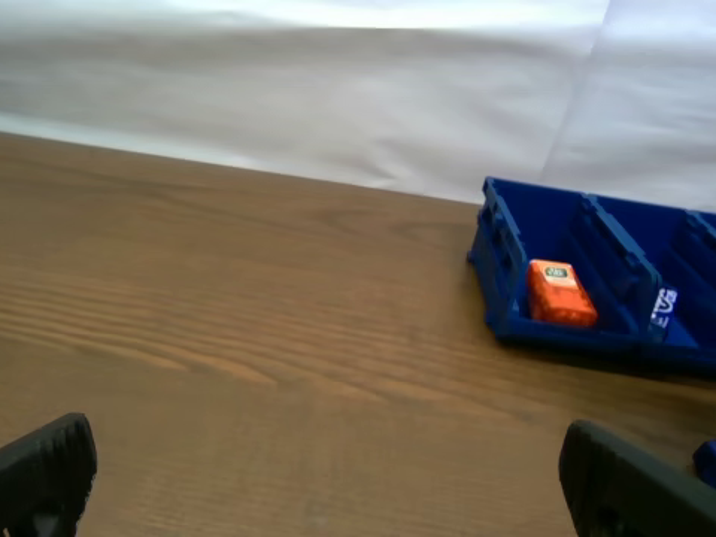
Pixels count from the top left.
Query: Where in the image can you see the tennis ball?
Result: not in view
Query: Along the viewing direction, how far away is the spot at pixel x=436, y=54, in cm? Number only.
Result: 51.8
Query: Say the depth of the spot at pixel x=381, y=203. In cm, please. Number only.
Result: 58.1
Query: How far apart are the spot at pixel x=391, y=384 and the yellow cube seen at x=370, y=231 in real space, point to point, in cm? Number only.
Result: no yellow cube visible
